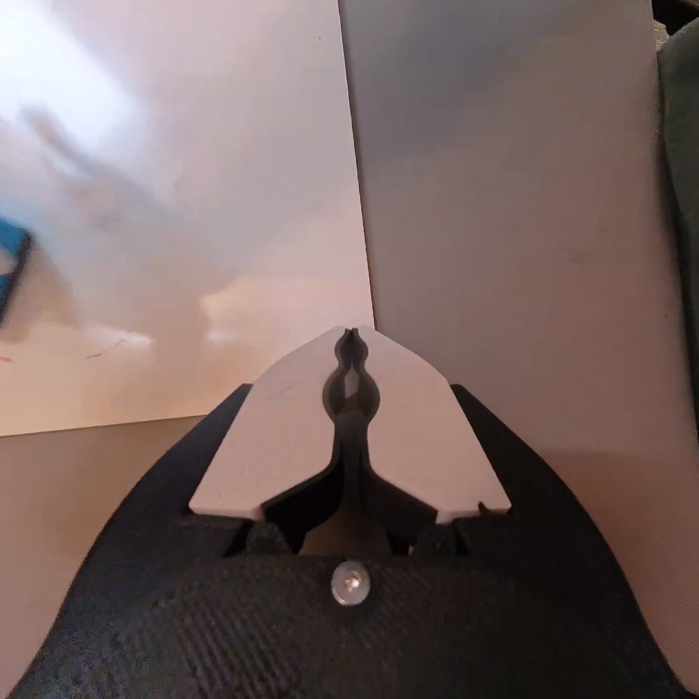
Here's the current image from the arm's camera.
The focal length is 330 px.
farther from camera: the point at (97, 482) or the point at (340, 20)? -> point at (340, 20)
Measure the straight-line distance from the whiteboard at pixel (193, 172) to the point at (55, 373). Answer in centimeters. Leave out the unit. -> 10.9
farther from camera: the point at (515, 675) than the whiteboard at pixel (193, 172)? -> no
What is the depth value of the point at (539, 185), in centimeters? Leave out the unit. -> 16.1
depth from camera for the point at (11, 483)
Answer in centimeters. Leave out the unit. -> 14.0
What distance separates the point at (36, 227) from the camera, in centimeters? Leave out the unit. -> 15.6
Estimate depth: the point at (55, 373). Answer in centimeters. Leave out the unit. -> 14.6
